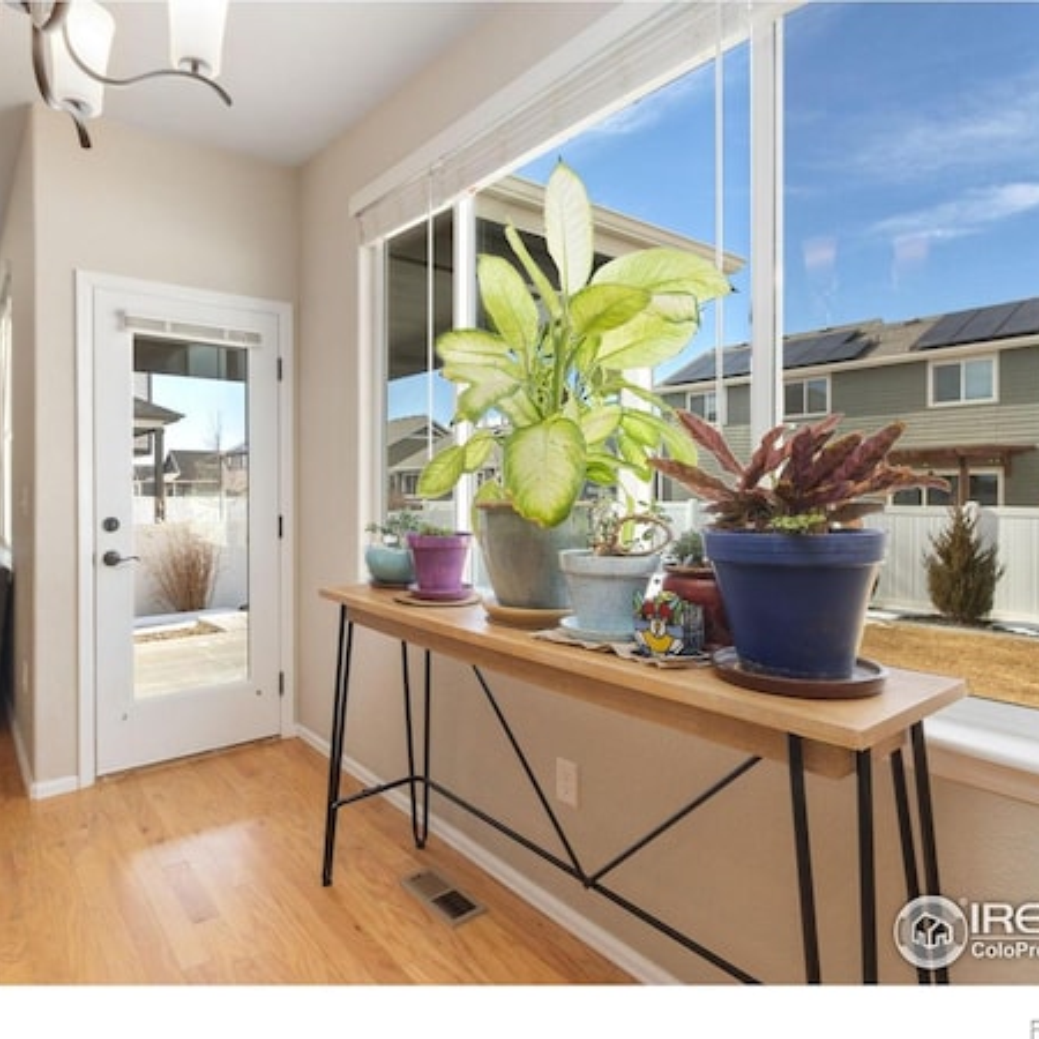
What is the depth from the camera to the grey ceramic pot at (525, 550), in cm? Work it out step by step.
Edge pixels: (476, 533), (588, 533)
True size across the view ≈ 24.9 cm
Size in the image = 588 − 476 = 112 px
Focal length ≈ 670 px
Distance from the camera = focal length × true size ÷ size in the image = 670 × 24.9 ÷ 112 = 149.0 cm
